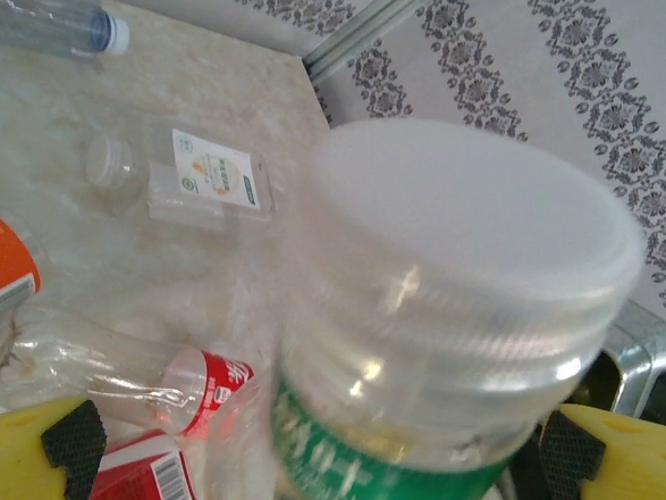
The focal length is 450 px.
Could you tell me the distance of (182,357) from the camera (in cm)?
30.3

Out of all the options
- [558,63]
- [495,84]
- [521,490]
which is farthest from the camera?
[495,84]

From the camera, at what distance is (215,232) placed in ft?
1.430

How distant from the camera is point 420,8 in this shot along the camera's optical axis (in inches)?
26.49

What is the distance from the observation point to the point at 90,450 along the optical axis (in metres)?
0.088

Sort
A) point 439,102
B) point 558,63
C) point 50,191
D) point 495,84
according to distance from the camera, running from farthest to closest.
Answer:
point 439,102 > point 495,84 > point 558,63 > point 50,191

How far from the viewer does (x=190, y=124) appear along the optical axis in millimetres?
462

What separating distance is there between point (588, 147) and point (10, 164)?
633mm

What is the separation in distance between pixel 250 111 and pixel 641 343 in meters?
0.509

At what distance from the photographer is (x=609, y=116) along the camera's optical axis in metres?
0.573

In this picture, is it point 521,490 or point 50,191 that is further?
point 50,191

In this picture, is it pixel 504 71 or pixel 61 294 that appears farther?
pixel 504 71

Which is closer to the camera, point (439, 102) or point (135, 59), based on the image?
point (135, 59)

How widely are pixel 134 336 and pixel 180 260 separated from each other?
0.084m

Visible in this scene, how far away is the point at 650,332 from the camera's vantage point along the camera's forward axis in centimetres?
12.2

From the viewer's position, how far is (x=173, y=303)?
37.0cm

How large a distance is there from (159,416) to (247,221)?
0.237 meters

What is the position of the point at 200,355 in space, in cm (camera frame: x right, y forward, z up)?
(-9.3, 30.9, -7.4)

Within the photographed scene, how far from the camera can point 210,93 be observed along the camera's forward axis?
0.507 m

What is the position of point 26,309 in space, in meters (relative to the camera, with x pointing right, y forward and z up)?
(-0.199, 0.279, -0.039)

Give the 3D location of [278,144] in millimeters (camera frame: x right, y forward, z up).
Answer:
(-70, 576, 135)

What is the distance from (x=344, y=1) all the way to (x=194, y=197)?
1.468 ft

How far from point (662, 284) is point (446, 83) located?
0.394m
